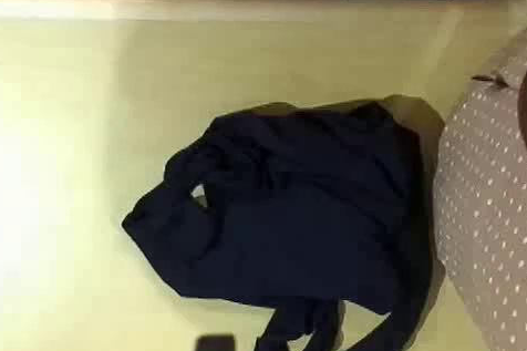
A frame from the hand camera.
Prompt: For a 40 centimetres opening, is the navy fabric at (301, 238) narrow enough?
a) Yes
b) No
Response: a

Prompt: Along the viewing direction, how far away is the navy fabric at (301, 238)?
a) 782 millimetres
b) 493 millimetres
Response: a

